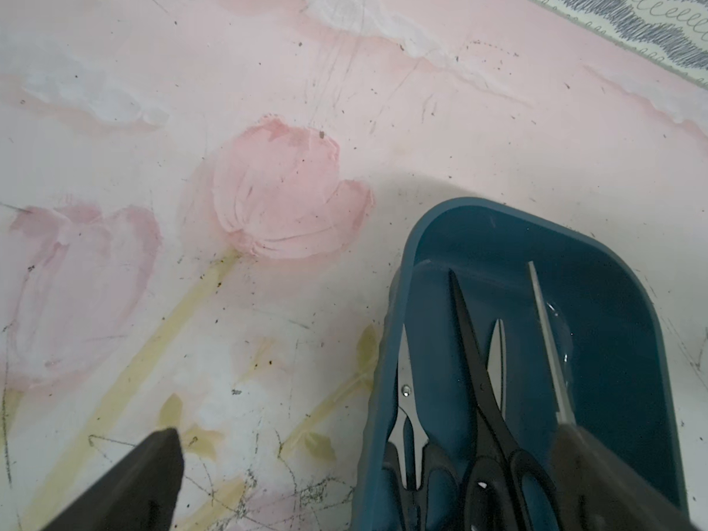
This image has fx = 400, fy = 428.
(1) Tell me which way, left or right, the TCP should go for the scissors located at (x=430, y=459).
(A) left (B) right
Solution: B
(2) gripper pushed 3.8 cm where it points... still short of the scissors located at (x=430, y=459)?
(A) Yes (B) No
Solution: A
